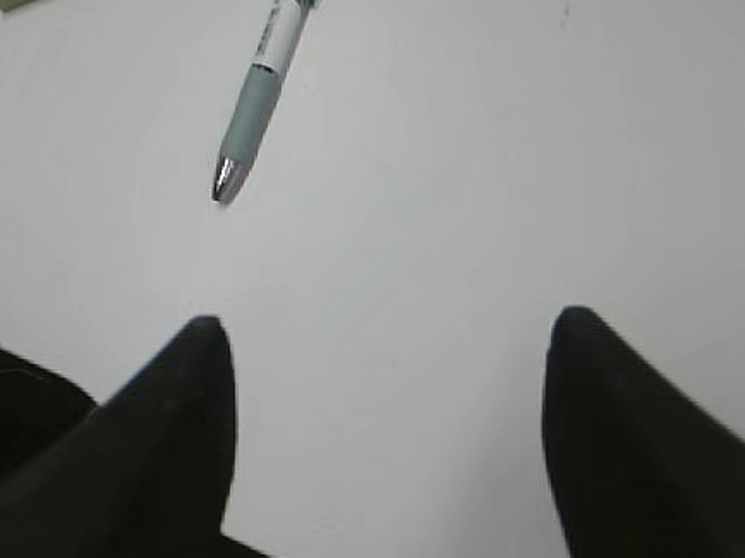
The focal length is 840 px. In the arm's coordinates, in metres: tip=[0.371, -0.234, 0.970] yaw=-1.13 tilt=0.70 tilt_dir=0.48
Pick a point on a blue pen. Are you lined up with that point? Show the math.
Blue pen: at (275, 33)
Going straight down, the gripper lands at: (399, 412)
Offset right in the picture ≈ -0.047 m
Offset up in the picture ≈ 0.143 m
Picture right, in the arm's axes = (cos(yaw), sin(yaw)) = (cos(-1.13), sin(-1.13)) = (0.427, -0.904)
Picture up, in the arm's axes = (-sin(yaw), cos(yaw)) = (0.904, 0.427)
Move = offset right × picture right + offset up × picture up = -0.047 × (0.427, -0.904) + 0.143 × (0.904, 0.427) = (0.109, 0.104) m
Goal = tip + move = (0.371, -0.234) + (0.109, 0.104) = (0.480, -0.130) m
Length of the move = √(0.109² + 0.104²) = 0.151 m
Lined up (within 0.02 m)? 0.151 ≥ 0.02, so no
